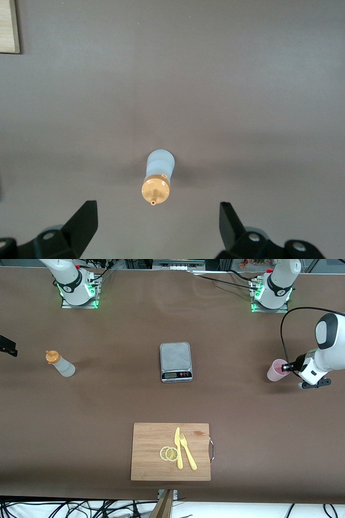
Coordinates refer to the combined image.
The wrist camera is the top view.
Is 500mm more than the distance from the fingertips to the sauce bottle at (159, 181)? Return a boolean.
true
